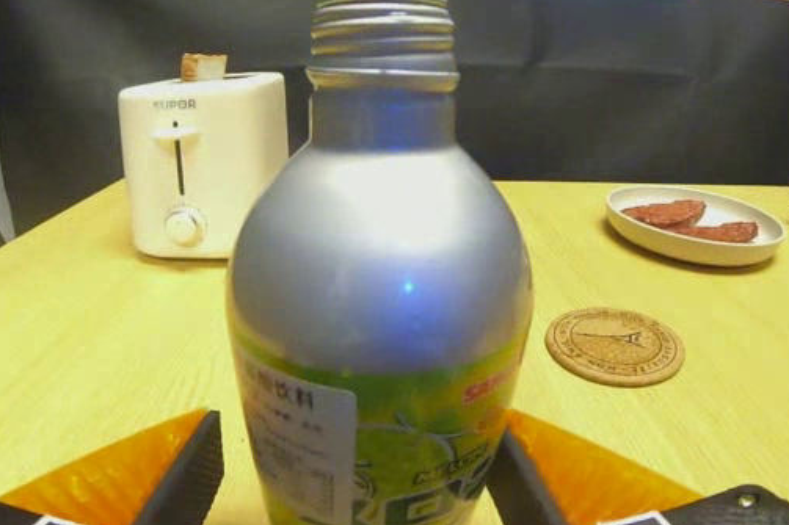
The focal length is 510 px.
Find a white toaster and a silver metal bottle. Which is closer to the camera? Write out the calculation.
White toaster: at (199, 127), depth ~ 35.2 cm
Silver metal bottle: at (380, 264), depth ~ 8.4 cm
Compare the depths: 8.4 < 35.2
Closer to the camera: silver metal bottle
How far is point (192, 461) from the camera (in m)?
0.114
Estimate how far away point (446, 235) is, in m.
0.088
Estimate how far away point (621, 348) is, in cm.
25.9
